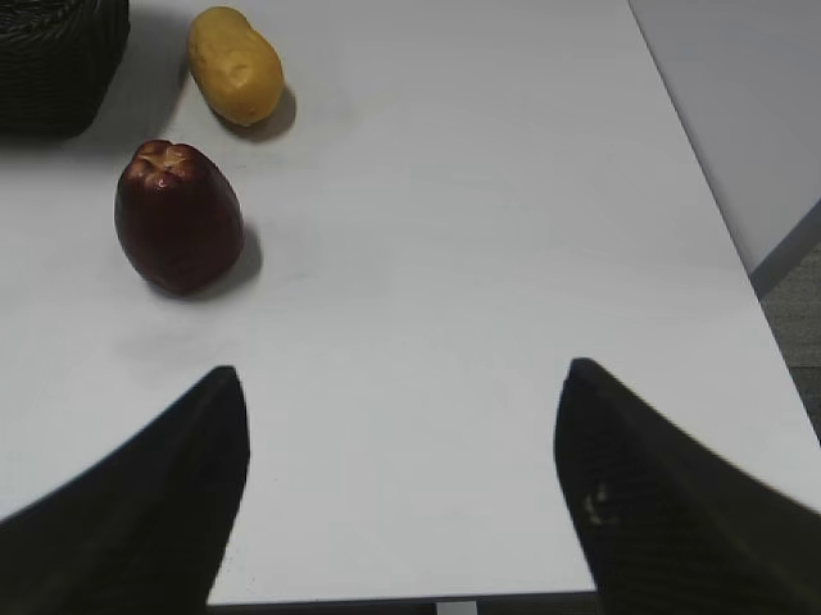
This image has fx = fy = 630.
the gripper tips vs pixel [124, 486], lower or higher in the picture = higher
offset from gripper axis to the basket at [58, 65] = left by 0.222 meters, then up by 0.031 meters
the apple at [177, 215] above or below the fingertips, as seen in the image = above
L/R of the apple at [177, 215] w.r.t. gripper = left
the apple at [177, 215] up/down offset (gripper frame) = down by 0.032 meters
